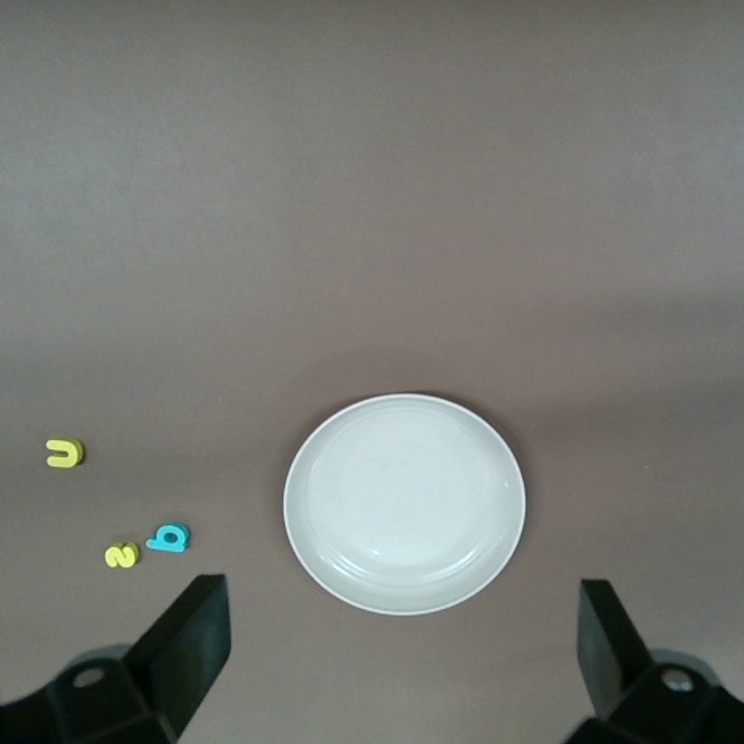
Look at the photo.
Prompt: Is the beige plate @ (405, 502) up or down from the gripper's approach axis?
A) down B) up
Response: A

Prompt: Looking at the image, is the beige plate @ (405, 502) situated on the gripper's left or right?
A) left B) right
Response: A

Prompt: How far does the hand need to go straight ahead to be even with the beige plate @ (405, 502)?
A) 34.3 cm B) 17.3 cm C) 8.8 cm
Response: A

